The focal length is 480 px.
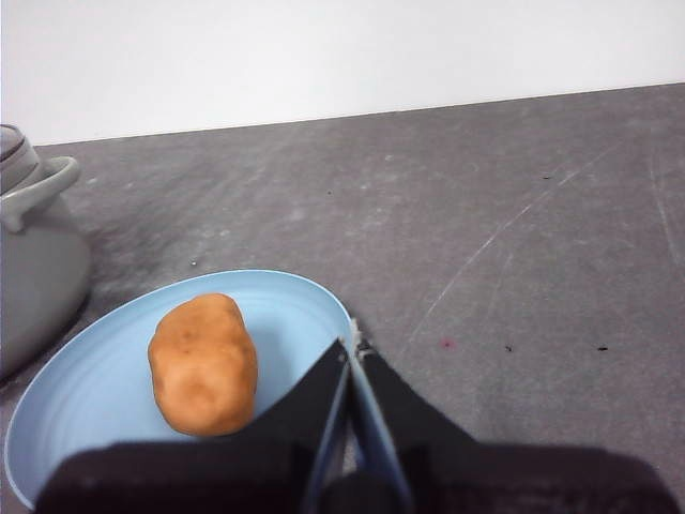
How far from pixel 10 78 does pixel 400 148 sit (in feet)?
2.372

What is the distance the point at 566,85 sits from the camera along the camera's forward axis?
0.688 m

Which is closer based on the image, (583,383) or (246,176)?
(583,383)

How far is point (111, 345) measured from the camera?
0.334 meters

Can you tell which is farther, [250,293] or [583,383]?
[250,293]

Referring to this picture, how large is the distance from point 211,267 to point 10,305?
0.508 ft

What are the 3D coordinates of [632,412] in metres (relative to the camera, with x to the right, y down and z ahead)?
(0.143, 0.080, 0.247)

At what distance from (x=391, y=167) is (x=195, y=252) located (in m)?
0.243

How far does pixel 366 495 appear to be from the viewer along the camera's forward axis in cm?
7.4

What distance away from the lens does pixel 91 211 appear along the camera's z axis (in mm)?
586

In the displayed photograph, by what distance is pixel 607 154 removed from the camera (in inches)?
19.79

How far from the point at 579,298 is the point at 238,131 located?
62.0cm

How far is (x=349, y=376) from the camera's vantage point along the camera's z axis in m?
0.109

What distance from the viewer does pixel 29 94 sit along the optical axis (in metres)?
0.856

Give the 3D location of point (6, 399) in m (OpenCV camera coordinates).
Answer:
(-0.231, 0.097, 0.324)

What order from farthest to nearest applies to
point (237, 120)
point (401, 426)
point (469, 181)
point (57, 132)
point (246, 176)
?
point (57, 132), point (237, 120), point (246, 176), point (469, 181), point (401, 426)

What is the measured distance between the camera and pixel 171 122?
838 mm

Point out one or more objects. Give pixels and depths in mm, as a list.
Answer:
- blue plate [97, 387]: 310 mm
